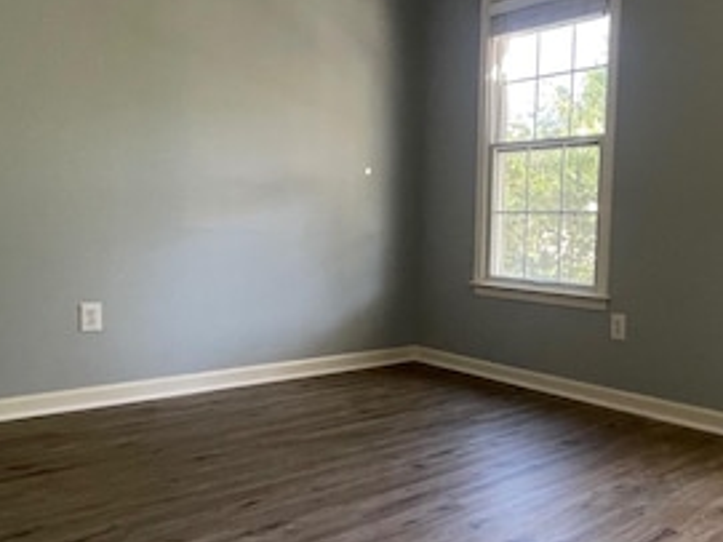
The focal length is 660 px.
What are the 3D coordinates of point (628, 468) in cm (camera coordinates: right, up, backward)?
(100, -74, -228)

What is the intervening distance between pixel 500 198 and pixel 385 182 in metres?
0.75

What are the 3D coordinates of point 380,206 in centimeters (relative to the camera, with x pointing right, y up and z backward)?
(17, 39, -421)

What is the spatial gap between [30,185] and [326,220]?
1421 millimetres

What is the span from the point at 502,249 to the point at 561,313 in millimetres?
629

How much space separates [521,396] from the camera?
3.41 metres

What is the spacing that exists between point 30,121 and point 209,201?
79cm

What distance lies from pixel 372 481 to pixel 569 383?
58.9 inches

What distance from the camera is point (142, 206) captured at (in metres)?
3.45

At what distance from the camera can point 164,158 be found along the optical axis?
137 inches

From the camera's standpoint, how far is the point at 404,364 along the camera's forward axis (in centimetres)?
430

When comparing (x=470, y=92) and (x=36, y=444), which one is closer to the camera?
(x=36, y=444)

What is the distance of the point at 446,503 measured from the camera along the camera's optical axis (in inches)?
82.0

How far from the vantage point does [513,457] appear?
2.46 meters

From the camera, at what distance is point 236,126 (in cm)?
367

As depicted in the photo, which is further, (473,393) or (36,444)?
(473,393)

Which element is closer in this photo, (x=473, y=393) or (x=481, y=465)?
(x=481, y=465)

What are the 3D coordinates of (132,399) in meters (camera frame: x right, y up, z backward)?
(-1.01, -0.62, -3.45)

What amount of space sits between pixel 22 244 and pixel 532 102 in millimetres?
2524

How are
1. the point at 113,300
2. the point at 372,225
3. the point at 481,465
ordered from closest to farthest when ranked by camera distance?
the point at 481,465 → the point at 113,300 → the point at 372,225

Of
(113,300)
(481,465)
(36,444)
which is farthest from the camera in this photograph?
(113,300)

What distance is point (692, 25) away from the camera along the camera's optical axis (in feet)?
9.01

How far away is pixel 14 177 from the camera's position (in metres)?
3.17
